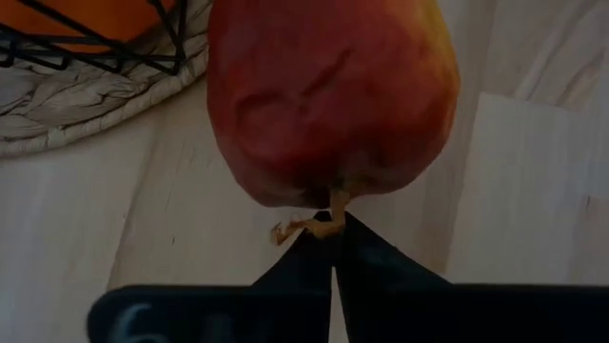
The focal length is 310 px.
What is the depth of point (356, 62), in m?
0.070
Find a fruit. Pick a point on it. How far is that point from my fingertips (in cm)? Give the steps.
Where the fingertips would meet: pixel (335, 228), depth ≈ 11.0 cm
Fruit: pixel (333, 72), depth ≈ 7.0 cm
Forward = object depth − fingertip depth = 7.0 − 11.0 = -4.0 cm
Right of the fingertips ≈ -0.4 cm
Down from the fingertips ≈ -4.2 cm
Distance = √(forward² + right² + down²) = √((-4.0)² + (-0.4)² + (-4.2)²) = 5.8 cm
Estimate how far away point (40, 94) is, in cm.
13.5
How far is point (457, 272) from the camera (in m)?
0.129
